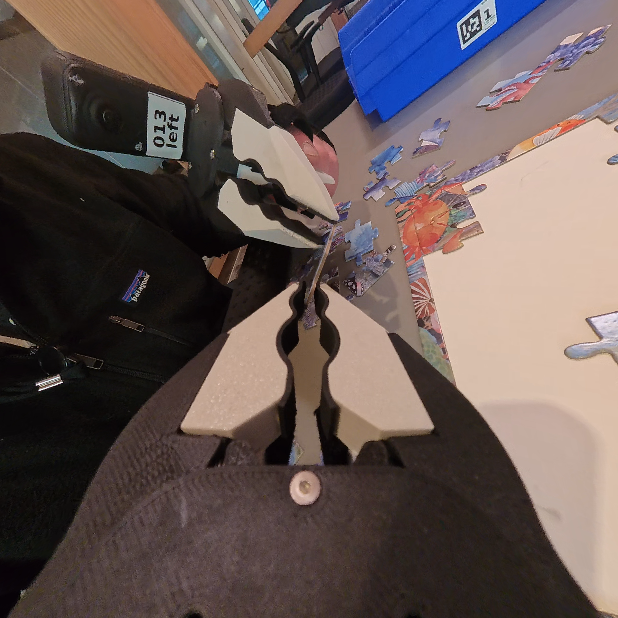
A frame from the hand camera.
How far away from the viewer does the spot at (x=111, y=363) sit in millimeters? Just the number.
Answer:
266
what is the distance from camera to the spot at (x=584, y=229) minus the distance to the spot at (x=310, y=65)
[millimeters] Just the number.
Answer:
-1634
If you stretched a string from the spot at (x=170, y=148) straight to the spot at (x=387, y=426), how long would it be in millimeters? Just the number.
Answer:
242
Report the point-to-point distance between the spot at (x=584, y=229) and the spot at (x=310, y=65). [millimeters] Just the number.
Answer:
2319
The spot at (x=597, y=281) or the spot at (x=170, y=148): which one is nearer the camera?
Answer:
spot at (x=597, y=281)
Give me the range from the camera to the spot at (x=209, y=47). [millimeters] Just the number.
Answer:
3556
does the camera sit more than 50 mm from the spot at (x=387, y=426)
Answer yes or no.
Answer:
yes
